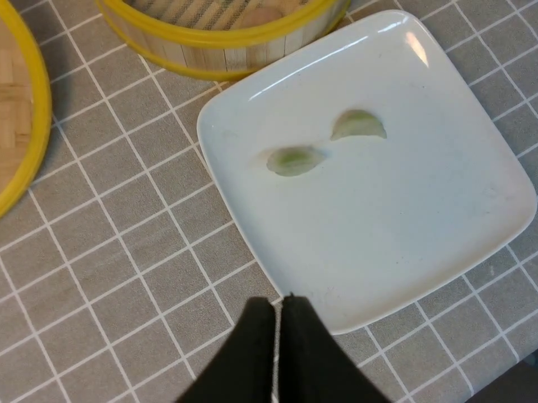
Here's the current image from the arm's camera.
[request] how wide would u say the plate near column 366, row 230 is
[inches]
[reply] roughly 9.4 inches
